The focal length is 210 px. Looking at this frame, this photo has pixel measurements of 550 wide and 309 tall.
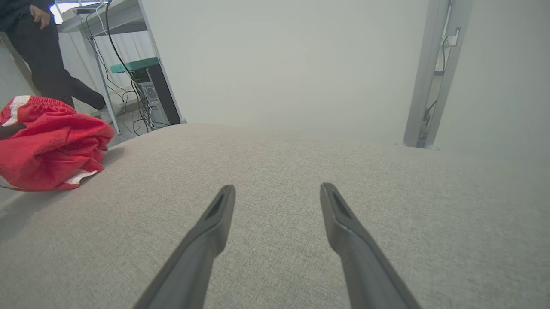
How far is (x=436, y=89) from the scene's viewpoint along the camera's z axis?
1.512 feet

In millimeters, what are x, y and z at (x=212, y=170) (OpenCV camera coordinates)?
(-85, -1, 286)

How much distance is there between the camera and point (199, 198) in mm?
235

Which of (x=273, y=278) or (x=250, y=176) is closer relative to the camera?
(x=273, y=278)

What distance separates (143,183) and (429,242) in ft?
1.045

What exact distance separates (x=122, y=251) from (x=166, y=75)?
3.096 feet

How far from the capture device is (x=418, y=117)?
50.6 centimetres

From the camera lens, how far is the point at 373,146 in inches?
11.77

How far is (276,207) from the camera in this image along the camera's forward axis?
20.4 centimetres

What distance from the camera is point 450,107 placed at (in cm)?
46.3

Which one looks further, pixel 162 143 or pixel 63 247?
pixel 162 143

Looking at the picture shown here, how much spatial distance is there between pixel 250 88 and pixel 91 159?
519 mm

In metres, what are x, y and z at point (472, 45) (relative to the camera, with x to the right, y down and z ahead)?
(0.385, -0.245, 0.392)

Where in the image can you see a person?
(38, 52)

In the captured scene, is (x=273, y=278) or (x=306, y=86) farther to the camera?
(x=306, y=86)

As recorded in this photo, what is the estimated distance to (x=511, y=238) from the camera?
0.145 m

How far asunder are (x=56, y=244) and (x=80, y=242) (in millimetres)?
32

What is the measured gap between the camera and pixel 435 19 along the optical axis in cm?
40.3

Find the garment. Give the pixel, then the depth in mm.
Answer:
(47, 146), 284 mm
